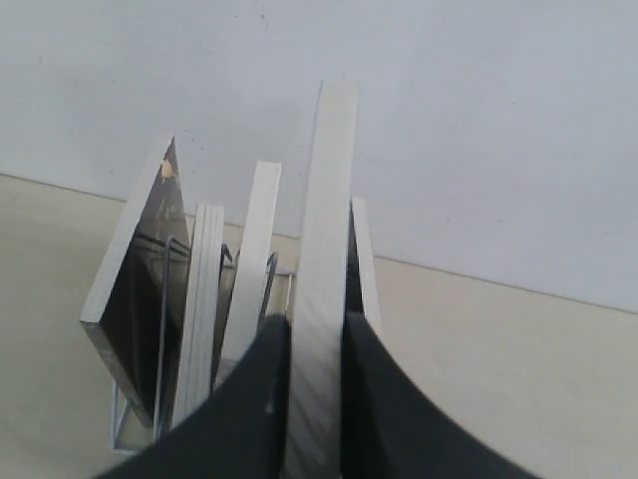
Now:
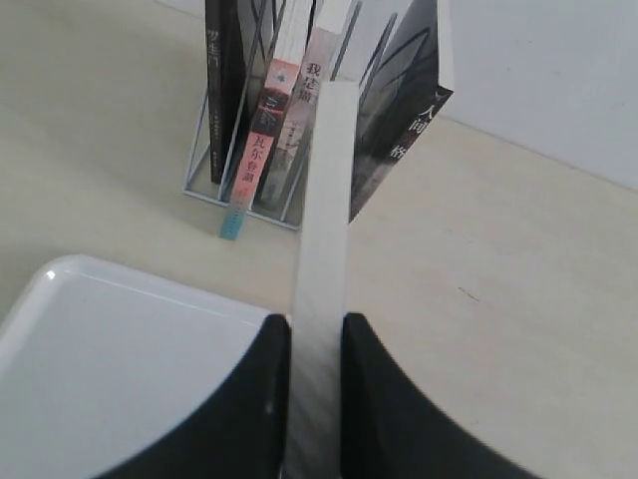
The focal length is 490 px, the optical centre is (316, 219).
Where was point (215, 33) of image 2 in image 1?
[108, 352]
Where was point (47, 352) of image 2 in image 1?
out of view
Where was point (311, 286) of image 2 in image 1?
moved
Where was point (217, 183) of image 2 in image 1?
[150, 425]
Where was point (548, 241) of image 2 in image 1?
[521, 397]
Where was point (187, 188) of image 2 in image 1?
[116, 445]
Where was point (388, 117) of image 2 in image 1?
hidden
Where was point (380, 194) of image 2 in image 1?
hidden
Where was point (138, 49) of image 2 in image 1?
[42, 260]
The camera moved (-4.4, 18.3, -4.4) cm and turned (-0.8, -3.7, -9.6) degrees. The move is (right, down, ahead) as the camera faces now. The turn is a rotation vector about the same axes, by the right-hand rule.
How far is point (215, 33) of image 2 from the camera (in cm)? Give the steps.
In image 1: (108, 352)
Lens distortion: small
Corrected for the turn = (108, 352) rotated by (0.8, 3.7, 9.6) degrees = (127, 309)
Parallax in y = 309 - 33 = 276 px
Pixels from centre = 309 - 219 = 90 px
Depth = (focal length * move down - pixels from centre * move ahead) / parallax = (490 * 18.3 - 90 * (-4.4)) / 276 = (8967 - (-396)) / 276 = 9363 / 276 = 33.9 cm
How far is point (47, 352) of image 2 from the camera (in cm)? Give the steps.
In image 1: out of view, so can't triangulate
Depth ~ 36.1 cm
